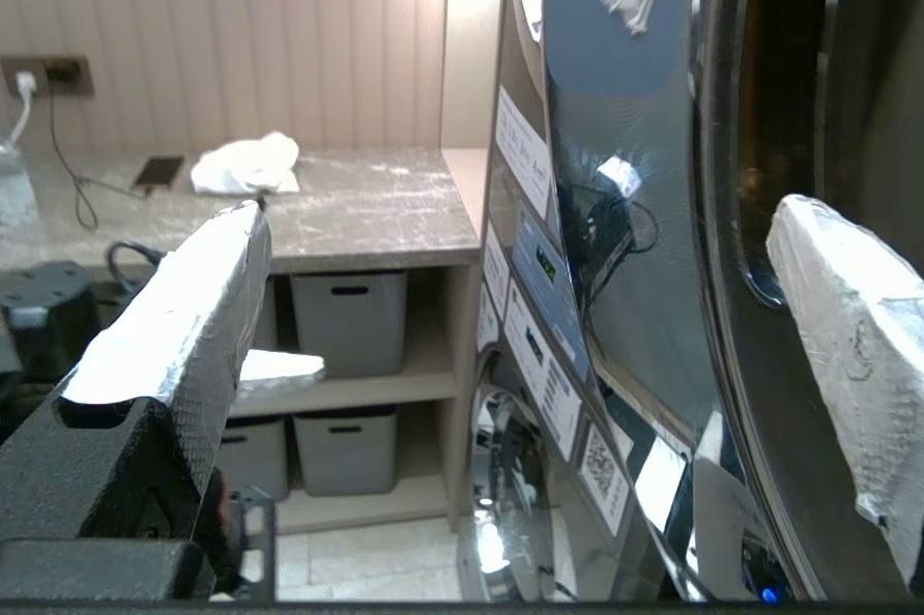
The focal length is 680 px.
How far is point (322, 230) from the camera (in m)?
1.415
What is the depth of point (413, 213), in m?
1.472
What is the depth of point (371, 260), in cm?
136.2
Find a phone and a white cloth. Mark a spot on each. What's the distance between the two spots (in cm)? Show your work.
Phone: at (161, 168), depth: about 156.4 cm
White cloth: at (243, 168), depth: about 147.1 cm
Offset in the image plane: about 22.3 cm
Depth offset = 156.4 - 147.1 = 9.3 cm
Total distance = sqrt(offset in the image plane^2 + depth offset^2) = sqrt(22.3^2 + 9.3^2) = 24.2 cm
